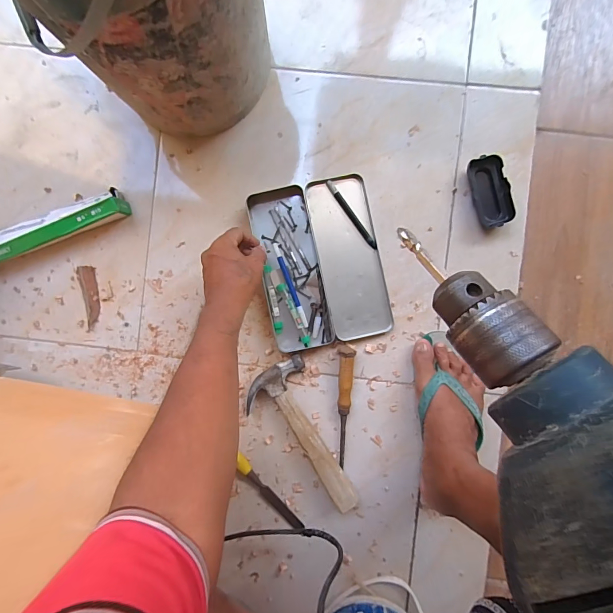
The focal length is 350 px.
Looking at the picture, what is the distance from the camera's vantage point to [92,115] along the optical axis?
0.60 m

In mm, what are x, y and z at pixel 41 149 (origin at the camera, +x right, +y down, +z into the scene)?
(-447, -265, 594)

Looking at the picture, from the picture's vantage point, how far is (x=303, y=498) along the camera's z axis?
590 millimetres

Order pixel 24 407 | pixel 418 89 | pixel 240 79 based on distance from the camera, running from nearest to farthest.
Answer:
pixel 24 407, pixel 240 79, pixel 418 89

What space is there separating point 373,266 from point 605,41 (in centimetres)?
58.6

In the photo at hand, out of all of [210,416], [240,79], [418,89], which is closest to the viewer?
[210,416]

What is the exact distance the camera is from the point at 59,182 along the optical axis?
599 mm

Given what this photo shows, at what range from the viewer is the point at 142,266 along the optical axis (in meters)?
0.59

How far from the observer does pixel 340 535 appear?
59.3 cm

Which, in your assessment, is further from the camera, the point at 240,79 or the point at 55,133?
the point at 55,133

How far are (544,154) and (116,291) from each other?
78.5 centimetres

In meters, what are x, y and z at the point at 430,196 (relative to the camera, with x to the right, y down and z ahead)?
(0.204, -0.182, 0.584)

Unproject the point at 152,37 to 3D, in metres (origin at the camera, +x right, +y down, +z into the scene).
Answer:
(-0.161, -0.281, 0.368)

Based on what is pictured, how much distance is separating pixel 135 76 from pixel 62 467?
447mm

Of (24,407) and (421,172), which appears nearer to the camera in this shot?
(24,407)

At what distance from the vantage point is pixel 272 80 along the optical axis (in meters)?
0.59

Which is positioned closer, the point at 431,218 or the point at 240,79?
the point at 240,79

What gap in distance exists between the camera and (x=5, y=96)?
1.971 feet

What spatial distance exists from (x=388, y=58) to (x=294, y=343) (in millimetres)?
498

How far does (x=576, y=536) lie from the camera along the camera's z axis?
10.6 centimetres

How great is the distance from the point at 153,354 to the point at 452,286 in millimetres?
557

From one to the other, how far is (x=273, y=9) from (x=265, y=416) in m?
0.69

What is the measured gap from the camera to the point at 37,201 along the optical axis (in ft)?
1.97
